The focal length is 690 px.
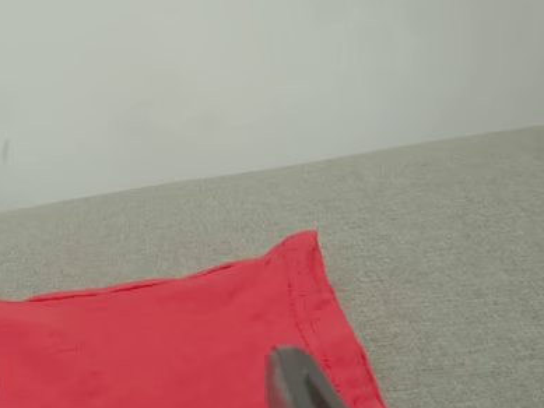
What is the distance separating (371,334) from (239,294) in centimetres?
6.0

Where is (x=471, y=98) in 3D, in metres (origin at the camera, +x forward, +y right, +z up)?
(0.642, 0.165, 0.084)

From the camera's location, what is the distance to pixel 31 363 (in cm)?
26.0

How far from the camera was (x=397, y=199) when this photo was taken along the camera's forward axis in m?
0.394

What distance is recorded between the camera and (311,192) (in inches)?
16.55

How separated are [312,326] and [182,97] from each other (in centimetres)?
37.4

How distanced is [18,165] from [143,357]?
393 mm

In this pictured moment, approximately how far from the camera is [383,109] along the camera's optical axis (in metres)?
0.634

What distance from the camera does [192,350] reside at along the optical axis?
267mm

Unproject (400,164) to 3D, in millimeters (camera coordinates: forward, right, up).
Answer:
(453, 77, 22)

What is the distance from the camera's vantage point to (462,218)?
366mm

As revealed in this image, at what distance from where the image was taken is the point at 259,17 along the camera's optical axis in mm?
594

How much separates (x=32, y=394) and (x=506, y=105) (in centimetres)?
51.7

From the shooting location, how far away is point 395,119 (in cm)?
63.7

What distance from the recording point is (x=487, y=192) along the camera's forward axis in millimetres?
398

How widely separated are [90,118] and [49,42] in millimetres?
67

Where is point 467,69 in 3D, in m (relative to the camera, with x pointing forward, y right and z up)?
(0.633, 0.158, 0.106)
